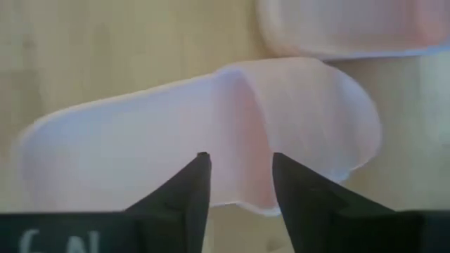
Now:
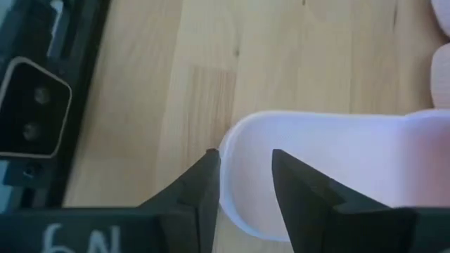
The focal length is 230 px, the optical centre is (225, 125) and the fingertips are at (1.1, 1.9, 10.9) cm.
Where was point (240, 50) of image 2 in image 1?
[31, 40]
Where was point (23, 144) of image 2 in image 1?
out of view
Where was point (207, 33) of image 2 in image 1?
out of view
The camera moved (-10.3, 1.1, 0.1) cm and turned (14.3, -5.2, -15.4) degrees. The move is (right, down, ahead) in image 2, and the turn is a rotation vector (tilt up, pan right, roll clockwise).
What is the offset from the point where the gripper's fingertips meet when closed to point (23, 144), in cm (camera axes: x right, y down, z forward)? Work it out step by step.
Same point in image 1: out of view, so can't triangulate
Depth by eye ≈ 10.8 cm
Right of the camera = (x − centre x) × depth ÷ focal length = (23 − 225) × 10.8 ÷ 230 = -9.5 cm
Down from the camera = (y − centre y) × depth ÷ focal length = (144 − 125) × 10.8 ÷ 230 = 0.9 cm
From the fingertips = (right, down, depth) − fingertips = (-9.5, 0.9, 10.8) − (1.1, 1.9, 10.9) = (-10.6, -1.0, -0.1) cm
Between the fingers? no
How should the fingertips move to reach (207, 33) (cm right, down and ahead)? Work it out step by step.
Same point in image 1: out of view, so can't triangulate
Depth by eye ≈ 17.2 cm
Right of the camera = (x − centre x) × depth ÷ focal length = (207 − 225) × 17.2 ÷ 230 = -1.3 cm
Down from the camera = (y − centre y) × depth ÷ focal length = (33 − 125) × 17.2 ÷ 230 = -6.9 cm
From the fingertips = (right, down, depth) − fingertips = (-1.3, -6.9, 17.2) − (1.1, 1.9, 10.9) = (-2.4, -8.8, 6.3) cm
Between the fingers? no
